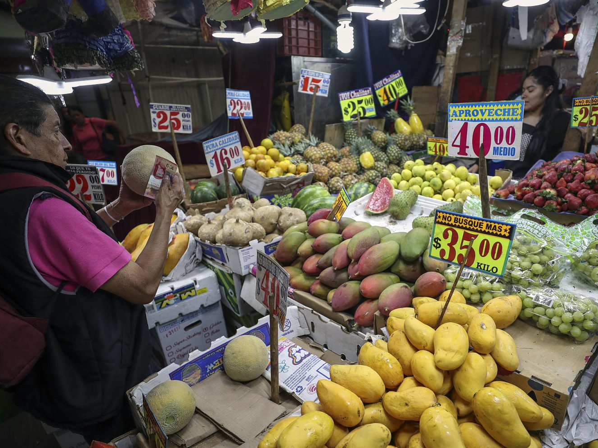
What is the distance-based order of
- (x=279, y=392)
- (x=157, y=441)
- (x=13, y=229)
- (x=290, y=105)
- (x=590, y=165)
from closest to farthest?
(x=13, y=229), (x=157, y=441), (x=279, y=392), (x=590, y=165), (x=290, y=105)

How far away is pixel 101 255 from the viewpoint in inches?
45.8

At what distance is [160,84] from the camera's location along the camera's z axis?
25.8ft

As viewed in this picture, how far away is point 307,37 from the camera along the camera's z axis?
5.90m

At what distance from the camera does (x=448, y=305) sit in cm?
137

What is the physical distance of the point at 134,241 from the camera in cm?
263

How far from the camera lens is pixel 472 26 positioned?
6111 mm

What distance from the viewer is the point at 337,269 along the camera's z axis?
6.96ft

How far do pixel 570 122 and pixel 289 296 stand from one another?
163 inches

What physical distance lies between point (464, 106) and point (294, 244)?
1403mm

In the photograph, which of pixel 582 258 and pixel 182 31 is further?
pixel 182 31

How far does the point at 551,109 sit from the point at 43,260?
5.80 metres

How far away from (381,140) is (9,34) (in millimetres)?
6786

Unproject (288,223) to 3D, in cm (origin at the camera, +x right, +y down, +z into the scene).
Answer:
(-10, -1, 288)

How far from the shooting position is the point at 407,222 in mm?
2709

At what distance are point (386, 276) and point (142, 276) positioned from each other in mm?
1289

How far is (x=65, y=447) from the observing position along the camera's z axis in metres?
2.06

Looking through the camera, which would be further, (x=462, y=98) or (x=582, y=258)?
(x=462, y=98)

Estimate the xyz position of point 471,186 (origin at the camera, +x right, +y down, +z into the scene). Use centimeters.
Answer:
(171, -37, 341)

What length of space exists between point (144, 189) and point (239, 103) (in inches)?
114

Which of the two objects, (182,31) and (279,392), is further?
(182,31)

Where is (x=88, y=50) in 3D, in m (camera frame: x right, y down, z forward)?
(-1.50, -1.23, 2.31)

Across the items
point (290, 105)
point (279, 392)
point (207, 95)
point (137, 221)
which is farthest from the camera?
point (207, 95)
